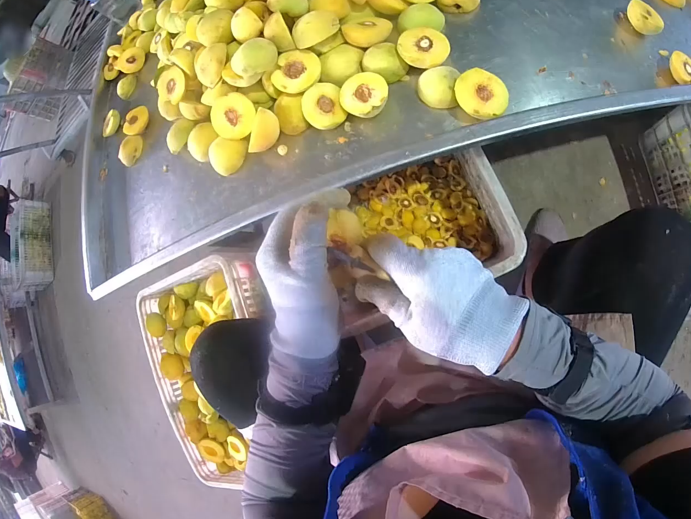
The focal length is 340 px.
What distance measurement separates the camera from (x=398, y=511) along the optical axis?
179 millimetres

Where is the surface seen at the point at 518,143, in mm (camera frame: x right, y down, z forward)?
(401, -280, 690)

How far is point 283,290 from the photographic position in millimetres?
255

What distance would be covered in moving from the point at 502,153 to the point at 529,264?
0.871 ft

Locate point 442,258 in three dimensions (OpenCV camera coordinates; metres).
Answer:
(0.070, -0.001, 0.238)

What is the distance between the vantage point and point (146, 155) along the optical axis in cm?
55.2

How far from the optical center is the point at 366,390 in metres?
0.438

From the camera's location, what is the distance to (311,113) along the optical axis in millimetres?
395

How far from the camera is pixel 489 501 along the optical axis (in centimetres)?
15.9

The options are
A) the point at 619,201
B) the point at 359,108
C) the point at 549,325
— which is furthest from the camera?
the point at 619,201

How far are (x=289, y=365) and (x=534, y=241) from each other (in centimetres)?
60.5

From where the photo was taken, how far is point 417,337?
0.771ft

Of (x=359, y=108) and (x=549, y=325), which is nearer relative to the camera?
(x=549, y=325)

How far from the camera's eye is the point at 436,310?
0.729 ft

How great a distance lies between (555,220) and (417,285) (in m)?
0.584

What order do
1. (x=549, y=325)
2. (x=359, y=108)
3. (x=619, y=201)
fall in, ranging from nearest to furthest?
(x=549, y=325), (x=359, y=108), (x=619, y=201)

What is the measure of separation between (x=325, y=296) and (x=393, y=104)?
281 millimetres

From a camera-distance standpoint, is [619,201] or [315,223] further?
[619,201]

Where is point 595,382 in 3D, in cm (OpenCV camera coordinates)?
(19.8, 10.1, 20.5)

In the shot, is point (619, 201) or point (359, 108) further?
point (619, 201)

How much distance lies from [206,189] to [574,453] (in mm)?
551

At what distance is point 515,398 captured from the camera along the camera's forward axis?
0.335 metres

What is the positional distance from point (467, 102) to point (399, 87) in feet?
0.353
